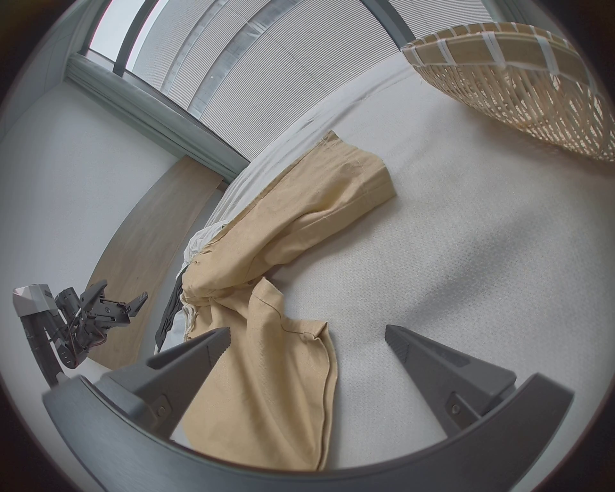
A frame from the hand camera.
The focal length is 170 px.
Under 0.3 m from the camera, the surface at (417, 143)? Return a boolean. True
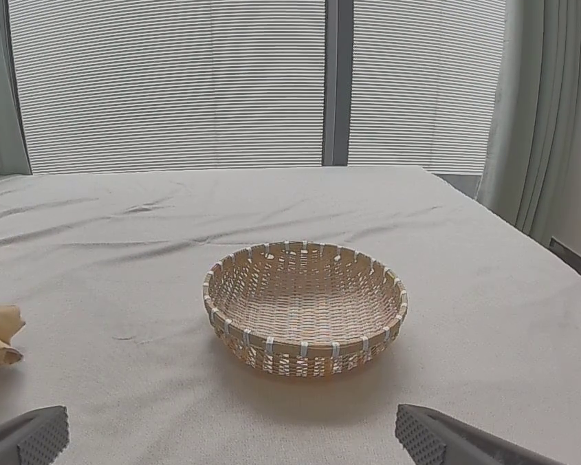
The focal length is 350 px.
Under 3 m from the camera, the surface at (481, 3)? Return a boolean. True
